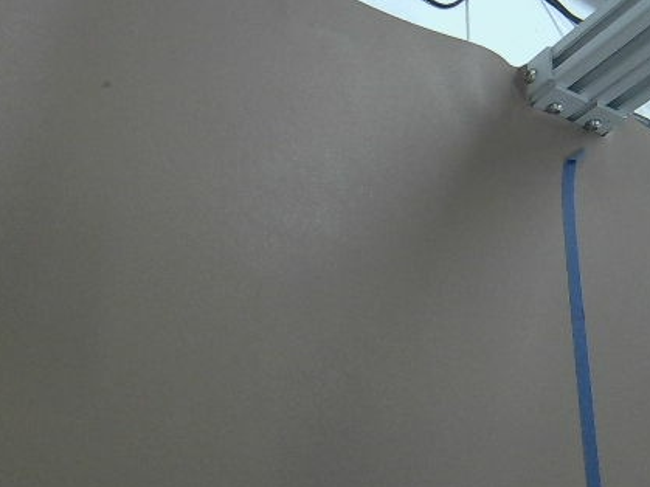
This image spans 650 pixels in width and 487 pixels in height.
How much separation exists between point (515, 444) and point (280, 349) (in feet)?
0.42

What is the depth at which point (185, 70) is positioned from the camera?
0.35 metres

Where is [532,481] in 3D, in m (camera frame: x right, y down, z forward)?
(0.100, 0.115, 0.348)

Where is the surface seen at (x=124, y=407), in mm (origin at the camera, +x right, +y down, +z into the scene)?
(-78, 64, 279)

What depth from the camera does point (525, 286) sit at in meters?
0.40

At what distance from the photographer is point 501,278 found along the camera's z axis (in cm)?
39.4

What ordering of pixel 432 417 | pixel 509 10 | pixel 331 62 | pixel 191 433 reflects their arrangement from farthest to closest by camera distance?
pixel 509 10 > pixel 331 62 > pixel 432 417 > pixel 191 433

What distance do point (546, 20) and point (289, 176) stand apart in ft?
1.48

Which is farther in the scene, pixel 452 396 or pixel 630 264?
pixel 630 264

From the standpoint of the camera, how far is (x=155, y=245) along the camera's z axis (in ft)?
1.02

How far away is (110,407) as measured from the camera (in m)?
0.28

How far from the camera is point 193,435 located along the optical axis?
11.26 inches

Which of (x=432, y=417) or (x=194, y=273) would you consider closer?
(x=194, y=273)

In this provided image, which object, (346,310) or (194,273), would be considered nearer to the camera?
(194,273)

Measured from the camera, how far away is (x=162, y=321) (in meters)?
0.30

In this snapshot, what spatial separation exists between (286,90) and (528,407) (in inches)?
8.04

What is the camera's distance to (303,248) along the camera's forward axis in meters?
0.34

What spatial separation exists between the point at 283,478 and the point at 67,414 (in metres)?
0.09

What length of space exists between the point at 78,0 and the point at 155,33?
0.04 metres

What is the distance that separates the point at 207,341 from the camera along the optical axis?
0.30 m

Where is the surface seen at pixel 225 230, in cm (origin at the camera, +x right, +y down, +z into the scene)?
(-4.5, -0.6, 32.9)

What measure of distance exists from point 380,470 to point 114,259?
0.480 feet

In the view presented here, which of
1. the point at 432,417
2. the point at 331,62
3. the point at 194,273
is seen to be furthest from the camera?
the point at 331,62
